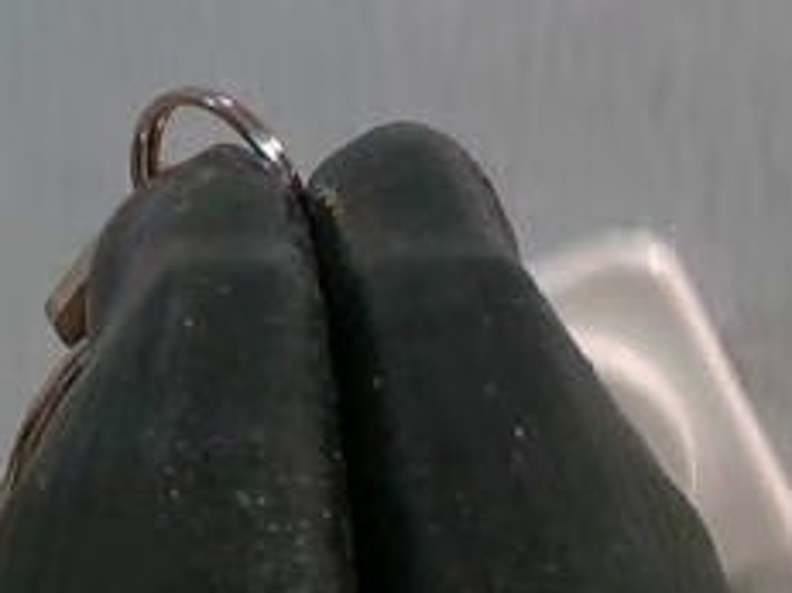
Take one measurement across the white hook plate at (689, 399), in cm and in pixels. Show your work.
Actual size ~ 4.1 cm
Edge pixels: (590, 244), (791, 558)
Size in pixels = sqrt((791 - 590)**2 + (558 - 244)**2) = 373 px
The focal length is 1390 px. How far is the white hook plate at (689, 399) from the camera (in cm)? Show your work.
Distance = focal length * actual size / size in pixels = 1390 * 4.1 / 373 = 15.3 cm
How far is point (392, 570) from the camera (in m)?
0.060
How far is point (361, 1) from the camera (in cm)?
16.6
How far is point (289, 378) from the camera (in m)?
0.067
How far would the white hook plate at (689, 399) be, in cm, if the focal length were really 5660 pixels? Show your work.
Distance = focal length * actual size / size in pixels = 5660 * 4.1 / 373 = 62.2 cm
